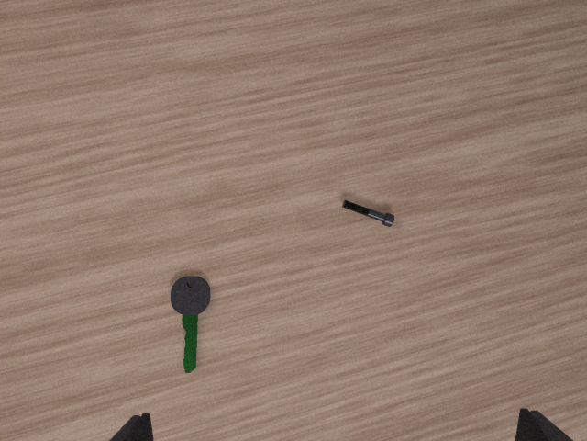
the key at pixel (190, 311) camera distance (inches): 10.6
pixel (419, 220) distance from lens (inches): 11.3
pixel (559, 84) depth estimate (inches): 11.8
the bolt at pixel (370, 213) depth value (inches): 10.9
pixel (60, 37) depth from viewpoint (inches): 10.6
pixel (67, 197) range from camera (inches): 10.5
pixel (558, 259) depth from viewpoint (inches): 11.6
